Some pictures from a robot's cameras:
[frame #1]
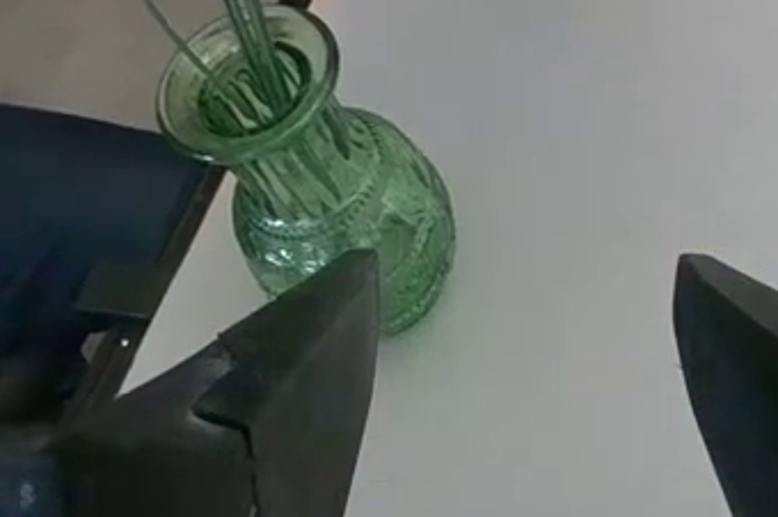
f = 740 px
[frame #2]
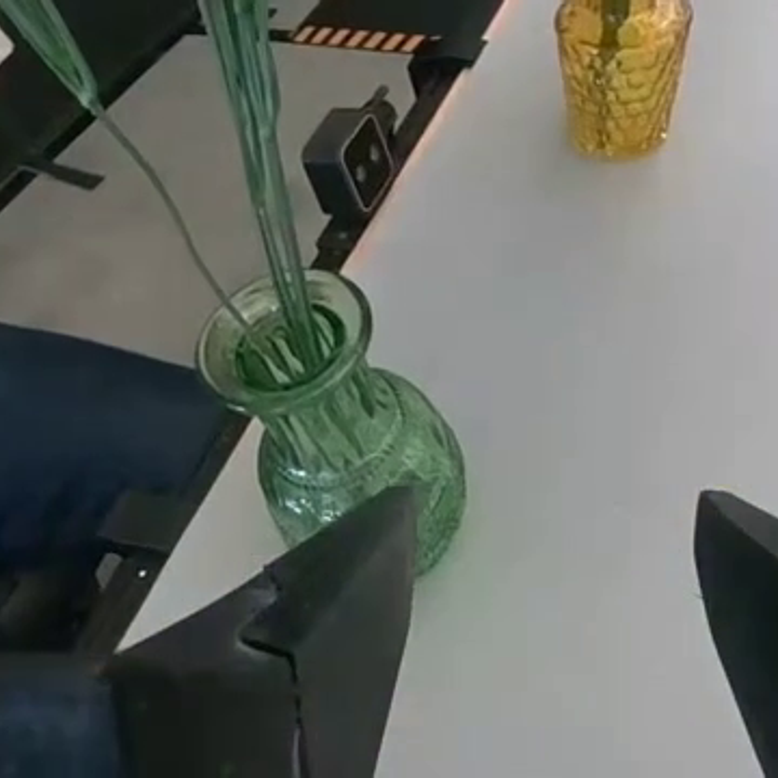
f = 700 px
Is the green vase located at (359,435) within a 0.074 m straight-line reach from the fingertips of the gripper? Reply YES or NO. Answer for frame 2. NO
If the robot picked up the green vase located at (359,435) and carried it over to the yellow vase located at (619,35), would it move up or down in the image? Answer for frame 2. up
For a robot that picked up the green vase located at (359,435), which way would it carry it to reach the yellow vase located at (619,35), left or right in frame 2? right
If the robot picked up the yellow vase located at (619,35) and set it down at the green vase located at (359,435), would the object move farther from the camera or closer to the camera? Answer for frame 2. closer
